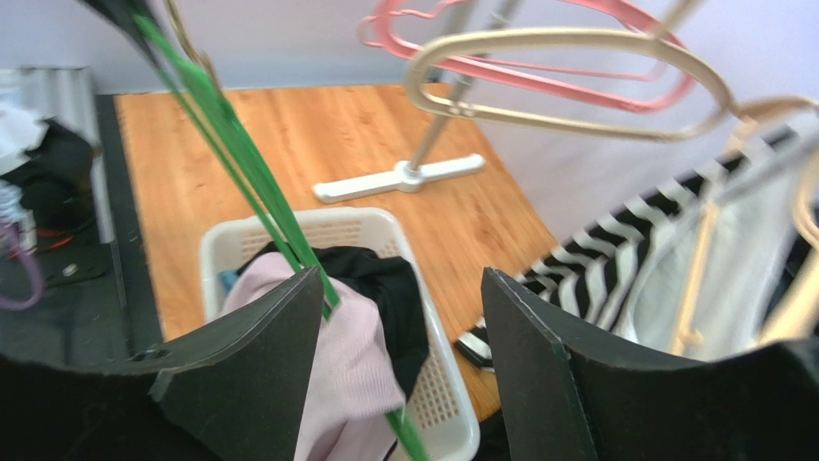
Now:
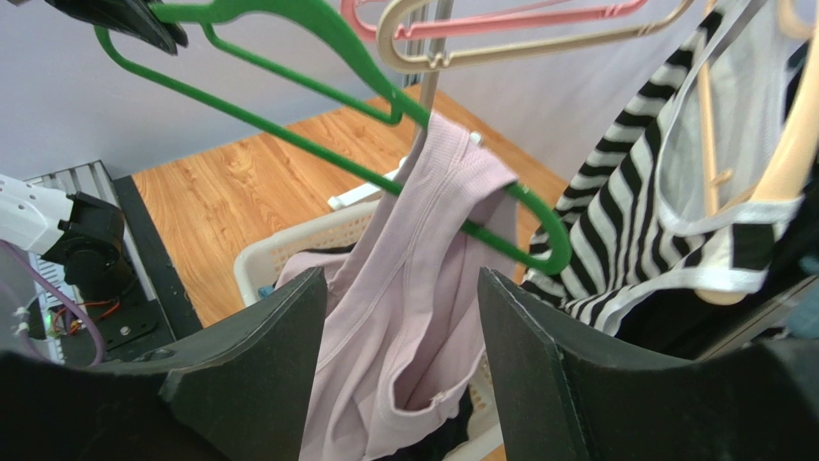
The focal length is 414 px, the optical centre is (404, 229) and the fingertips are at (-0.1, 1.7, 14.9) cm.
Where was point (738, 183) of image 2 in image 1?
[704, 349]
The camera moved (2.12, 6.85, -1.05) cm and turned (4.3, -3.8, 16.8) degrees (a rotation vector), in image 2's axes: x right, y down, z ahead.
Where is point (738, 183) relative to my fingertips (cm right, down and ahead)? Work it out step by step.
Match in image 1: (704, 349)
Lens distortion: small
Corrected for the turn = (704, 349) rotated by (-4.3, 3.8, -16.8) degrees = (782, 287)
Shift in y = 287 - 183 = 104 px
Pixels from centre = 287 - 229 = 58 px
Depth = (focal length × move down - pixels from centre × move ahead) / shift = (414 × 6.85 - 58 × (-1.05)) / 104 = (2835.9 - (-60.9)) / 104 = 2896.8 / 104 = 27.9 cm
Right of the camera ≈ 22.8 cm
Down from the camera ≈ -3.1 cm
From the fingertips = (right, down, depth) - fingertips = (22.8, -3.1, 27.9) - (-0.1, 1.7, 14.9) = (22.9, -4.8, 13.0) cm
Between the fingers? no
